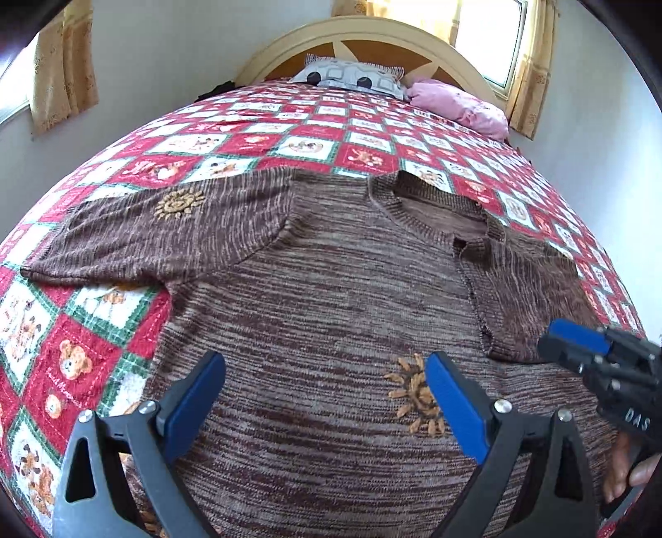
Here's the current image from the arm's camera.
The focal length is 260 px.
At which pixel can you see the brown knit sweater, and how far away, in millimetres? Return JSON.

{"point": [331, 299], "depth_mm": 171}

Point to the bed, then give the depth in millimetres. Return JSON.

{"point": [257, 144], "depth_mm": 343}

